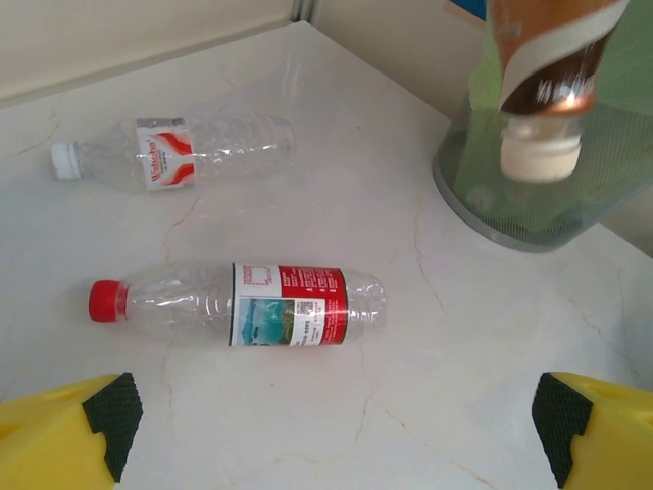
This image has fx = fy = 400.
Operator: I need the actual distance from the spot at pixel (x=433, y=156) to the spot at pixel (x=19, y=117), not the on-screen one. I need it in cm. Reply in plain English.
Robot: Measured point to point, the spot at pixel (x=433, y=156) and the spot at pixel (x=19, y=117) are 49.6 centimetres apart.
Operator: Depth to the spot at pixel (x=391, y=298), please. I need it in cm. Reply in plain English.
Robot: The distance between the lens and the spot at pixel (x=391, y=298) is 40.5 centimetres.
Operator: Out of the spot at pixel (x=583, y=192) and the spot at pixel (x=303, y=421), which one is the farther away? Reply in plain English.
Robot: For the spot at pixel (x=583, y=192) versus the spot at pixel (x=303, y=421), the deeper object is the spot at pixel (x=583, y=192).
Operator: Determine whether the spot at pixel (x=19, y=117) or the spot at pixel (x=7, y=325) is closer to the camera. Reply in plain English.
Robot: Of the spot at pixel (x=19, y=117) and the spot at pixel (x=7, y=325), the one in front from the camera's view is the spot at pixel (x=7, y=325).
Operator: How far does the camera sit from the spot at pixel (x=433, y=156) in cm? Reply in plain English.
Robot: The spot at pixel (x=433, y=156) is at a depth of 56.5 centimetres.
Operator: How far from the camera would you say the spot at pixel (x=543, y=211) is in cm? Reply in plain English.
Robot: From the viewpoint of this photo, the spot at pixel (x=543, y=211) is 44.9 centimetres away.
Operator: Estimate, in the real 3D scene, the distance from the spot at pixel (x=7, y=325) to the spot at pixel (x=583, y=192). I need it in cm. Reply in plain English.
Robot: The straight-line distance between the spot at pixel (x=7, y=325) and the spot at pixel (x=583, y=192) is 53.7 centimetres.
